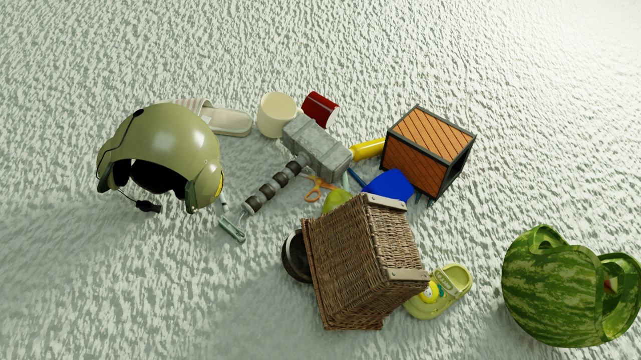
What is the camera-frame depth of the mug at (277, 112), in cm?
119.5
